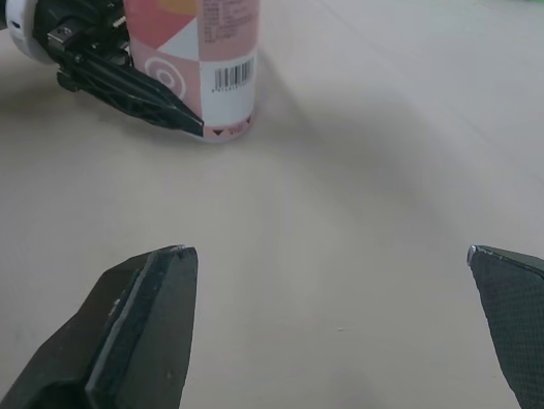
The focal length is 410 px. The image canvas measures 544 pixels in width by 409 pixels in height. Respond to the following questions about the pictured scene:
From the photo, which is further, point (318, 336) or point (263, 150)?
point (263, 150)

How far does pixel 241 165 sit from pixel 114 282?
0.539 feet

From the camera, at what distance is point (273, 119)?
0.263 meters

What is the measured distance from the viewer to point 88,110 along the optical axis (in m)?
0.257

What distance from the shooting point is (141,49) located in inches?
8.48

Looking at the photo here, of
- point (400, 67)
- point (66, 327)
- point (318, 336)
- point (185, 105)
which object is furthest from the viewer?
point (400, 67)

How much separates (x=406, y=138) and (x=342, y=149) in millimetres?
45

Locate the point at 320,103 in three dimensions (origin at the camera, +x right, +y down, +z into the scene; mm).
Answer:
(33, -69, 278)

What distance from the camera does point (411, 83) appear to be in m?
0.305

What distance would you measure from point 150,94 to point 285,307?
0.443 ft

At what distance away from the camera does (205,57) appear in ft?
0.682

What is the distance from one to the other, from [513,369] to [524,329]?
10 millimetres

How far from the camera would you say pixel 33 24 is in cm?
23.1

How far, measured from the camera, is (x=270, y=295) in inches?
6.68

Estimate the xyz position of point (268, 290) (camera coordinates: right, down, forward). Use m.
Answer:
(-0.001, 0.036, 0.172)

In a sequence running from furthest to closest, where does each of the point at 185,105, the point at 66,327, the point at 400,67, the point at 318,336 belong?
1. the point at 400,67
2. the point at 185,105
3. the point at 318,336
4. the point at 66,327

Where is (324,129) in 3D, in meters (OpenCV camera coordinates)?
(0.034, -0.047, 0.259)

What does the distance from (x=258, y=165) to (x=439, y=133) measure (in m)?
0.124

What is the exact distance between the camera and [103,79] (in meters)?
0.224

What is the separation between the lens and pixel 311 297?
0.557ft

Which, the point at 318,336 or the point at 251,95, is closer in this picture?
the point at 318,336

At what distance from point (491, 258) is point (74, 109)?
0.250 m

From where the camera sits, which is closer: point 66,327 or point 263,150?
point 66,327
